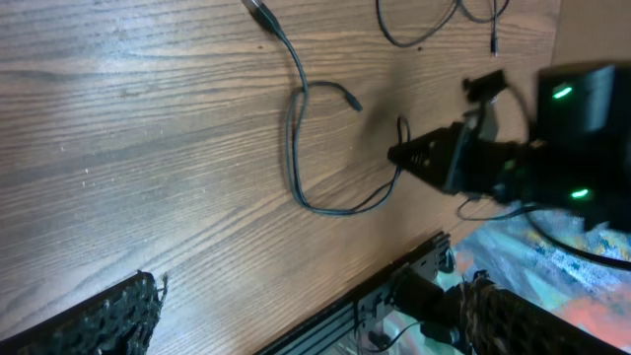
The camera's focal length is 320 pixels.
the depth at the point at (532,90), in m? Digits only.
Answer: 0.701
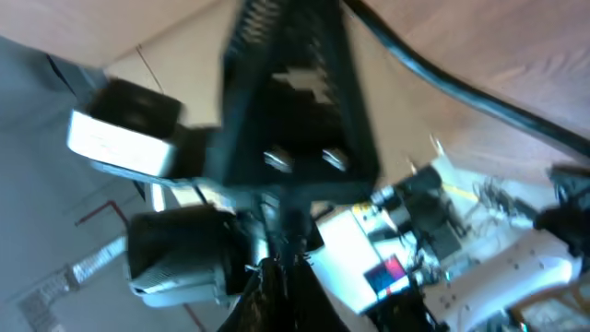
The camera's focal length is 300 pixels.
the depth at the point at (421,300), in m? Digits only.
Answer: 0.406
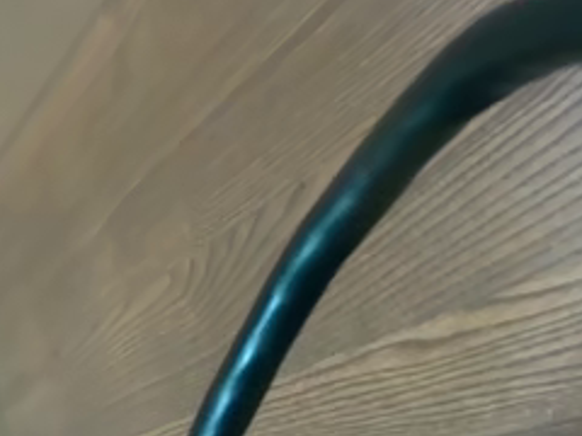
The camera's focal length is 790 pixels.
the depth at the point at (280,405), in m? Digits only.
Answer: 0.580
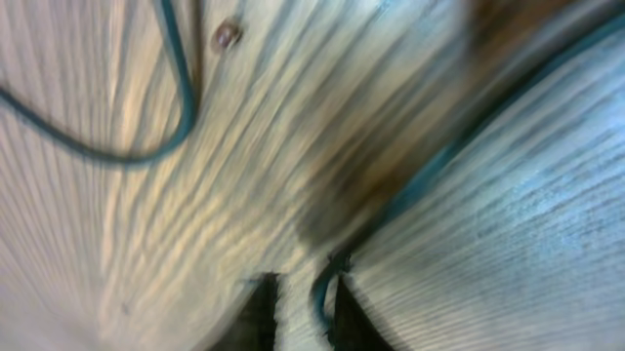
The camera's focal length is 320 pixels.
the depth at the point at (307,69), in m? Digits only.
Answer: 0.074
